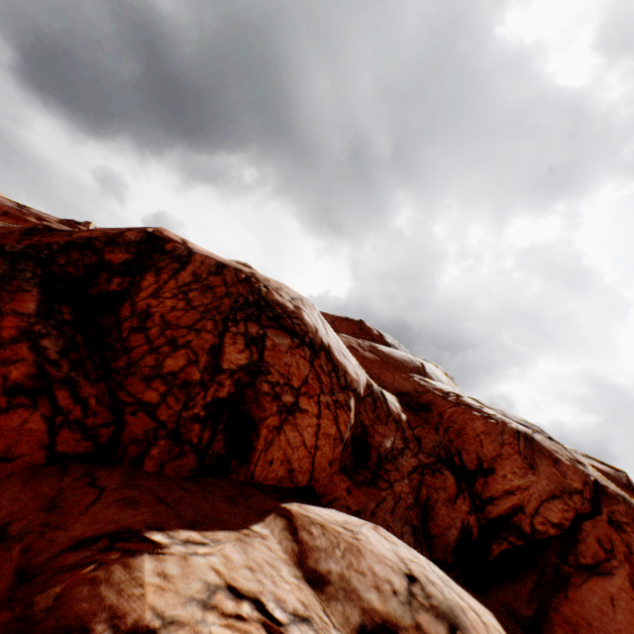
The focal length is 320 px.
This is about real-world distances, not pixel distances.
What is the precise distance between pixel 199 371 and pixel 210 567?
395 centimetres

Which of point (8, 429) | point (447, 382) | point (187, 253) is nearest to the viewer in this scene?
point (8, 429)

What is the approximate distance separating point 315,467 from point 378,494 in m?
3.00

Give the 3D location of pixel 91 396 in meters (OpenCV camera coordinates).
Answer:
(-4.71, 1.67, 6.62)

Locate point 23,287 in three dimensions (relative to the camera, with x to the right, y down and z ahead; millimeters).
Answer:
(-6685, -665, 7215)

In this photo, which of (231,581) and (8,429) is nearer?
(231,581)

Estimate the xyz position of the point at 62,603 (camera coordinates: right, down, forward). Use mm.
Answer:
(-3064, 3458, 3822)

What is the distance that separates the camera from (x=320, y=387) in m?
9.80

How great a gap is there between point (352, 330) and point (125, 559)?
2152 centimetres

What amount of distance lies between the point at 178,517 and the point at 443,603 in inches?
204

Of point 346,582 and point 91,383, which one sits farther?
point 91,383

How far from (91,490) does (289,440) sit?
4.51 metres

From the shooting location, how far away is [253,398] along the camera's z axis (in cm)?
834

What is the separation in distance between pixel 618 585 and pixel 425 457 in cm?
858

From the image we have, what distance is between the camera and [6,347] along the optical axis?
6547 mm

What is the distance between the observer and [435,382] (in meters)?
18.1

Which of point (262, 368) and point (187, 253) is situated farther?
point (187, 253)

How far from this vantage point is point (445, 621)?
18.5 ft

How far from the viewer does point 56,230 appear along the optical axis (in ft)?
34.6

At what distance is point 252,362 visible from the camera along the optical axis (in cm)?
845

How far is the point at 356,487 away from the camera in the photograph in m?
10.4

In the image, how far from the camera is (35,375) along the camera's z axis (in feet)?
21.2

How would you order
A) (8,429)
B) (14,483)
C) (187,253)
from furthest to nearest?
(187,253)
(8,429)
(14,483)
